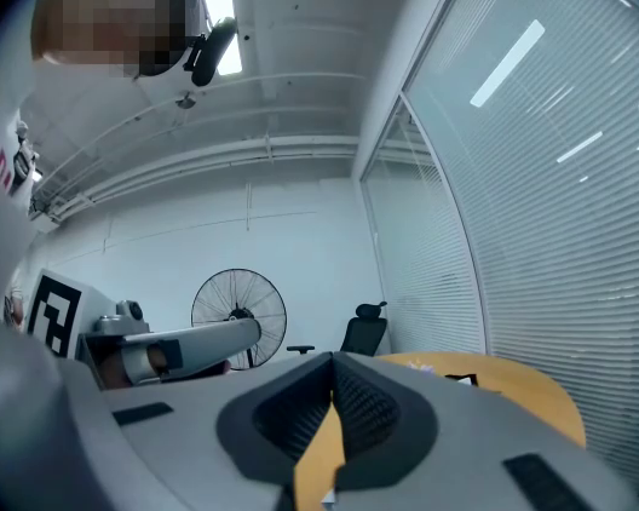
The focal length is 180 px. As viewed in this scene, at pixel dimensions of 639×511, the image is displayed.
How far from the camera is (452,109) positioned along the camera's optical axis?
0.635 meters

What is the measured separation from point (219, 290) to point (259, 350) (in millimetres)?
562

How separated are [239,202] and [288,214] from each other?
0.679 m

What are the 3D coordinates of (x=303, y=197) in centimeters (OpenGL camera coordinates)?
(-21.1, 72.5, -225.1)

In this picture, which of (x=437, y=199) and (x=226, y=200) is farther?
(x=226, y=200)

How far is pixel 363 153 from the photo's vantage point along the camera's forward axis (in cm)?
182.7

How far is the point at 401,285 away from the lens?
4.632 ft

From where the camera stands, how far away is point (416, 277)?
46.34 inches

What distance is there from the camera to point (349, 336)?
5.222 feet

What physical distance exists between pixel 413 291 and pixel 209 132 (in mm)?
3191

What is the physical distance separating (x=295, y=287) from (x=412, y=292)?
1168 millimetres

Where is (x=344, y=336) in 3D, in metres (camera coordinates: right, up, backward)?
(0.250, -0.840, -1.781)

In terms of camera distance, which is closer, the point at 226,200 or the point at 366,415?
the point at 366,415

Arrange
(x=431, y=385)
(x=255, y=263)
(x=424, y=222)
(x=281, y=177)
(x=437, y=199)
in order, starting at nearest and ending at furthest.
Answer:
(x=431, y=385), (x=437, y=199), (x=424, y=222), (x=255, y=263), (x=281, y=177)

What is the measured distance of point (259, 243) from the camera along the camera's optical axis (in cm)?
205.8

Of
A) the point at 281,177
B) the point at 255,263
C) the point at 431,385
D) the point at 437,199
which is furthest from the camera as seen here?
the point at 281,177

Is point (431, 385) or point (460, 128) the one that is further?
point (460, 128)

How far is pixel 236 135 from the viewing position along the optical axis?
2226 millimetres

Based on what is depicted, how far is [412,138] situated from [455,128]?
0.404 metres

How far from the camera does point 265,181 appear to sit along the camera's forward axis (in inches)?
91.16

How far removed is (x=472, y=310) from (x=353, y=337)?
105.0 centimetres

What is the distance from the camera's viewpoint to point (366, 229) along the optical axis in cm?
204.7

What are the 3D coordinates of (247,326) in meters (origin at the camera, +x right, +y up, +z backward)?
(-0.059, -0.057, -0.137)
